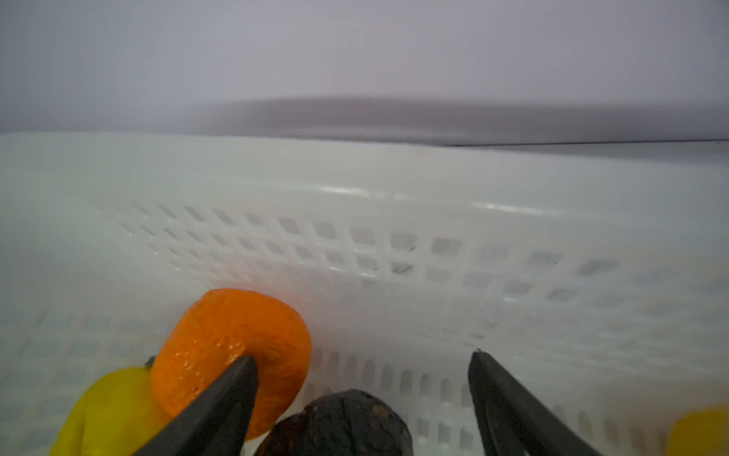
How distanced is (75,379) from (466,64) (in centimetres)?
22.8

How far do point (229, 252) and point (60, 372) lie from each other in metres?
0.090

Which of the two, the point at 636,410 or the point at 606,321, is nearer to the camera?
the point at 606,321

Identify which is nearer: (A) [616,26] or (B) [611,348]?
(B) [611,348]

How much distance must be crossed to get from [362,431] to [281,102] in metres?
0.171

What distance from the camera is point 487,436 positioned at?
0.272 feet

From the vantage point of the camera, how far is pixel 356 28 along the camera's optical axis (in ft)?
0.409

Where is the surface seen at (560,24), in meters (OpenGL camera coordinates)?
(0.090, 0.082, -0.114)

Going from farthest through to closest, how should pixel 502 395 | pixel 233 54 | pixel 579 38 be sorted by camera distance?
pixel 233 54 > pixel 579 38 > pixel 502 395

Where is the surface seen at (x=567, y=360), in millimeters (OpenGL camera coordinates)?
(82, -52, -102)

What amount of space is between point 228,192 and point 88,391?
10.4 centimetres

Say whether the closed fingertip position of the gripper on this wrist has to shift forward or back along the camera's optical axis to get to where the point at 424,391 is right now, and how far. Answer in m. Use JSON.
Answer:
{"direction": "forward", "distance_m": 0.032}

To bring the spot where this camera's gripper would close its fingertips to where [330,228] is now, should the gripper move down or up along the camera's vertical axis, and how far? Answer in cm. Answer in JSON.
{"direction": "up", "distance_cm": 4.8}

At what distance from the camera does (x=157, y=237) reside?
100 mm

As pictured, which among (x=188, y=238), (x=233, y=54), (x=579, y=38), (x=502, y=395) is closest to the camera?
(x=502, y=395)

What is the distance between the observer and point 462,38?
4.85 inches

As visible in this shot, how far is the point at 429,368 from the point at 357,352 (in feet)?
0.123

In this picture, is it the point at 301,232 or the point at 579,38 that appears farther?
the point at 579,38

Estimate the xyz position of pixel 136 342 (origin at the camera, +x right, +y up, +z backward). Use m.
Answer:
(-0.111, -0.057, -0.126)

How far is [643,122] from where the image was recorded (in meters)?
0.153

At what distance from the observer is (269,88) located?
161mm

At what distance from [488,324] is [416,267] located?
0.134 ft

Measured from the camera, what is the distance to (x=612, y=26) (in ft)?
0.369

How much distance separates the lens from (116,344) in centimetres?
12.1

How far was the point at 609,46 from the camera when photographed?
0.120 metres

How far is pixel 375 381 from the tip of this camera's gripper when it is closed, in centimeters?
4.6

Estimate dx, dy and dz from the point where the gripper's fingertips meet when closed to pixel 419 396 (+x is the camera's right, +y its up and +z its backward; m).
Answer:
(0.030, -0.030, -0.032)
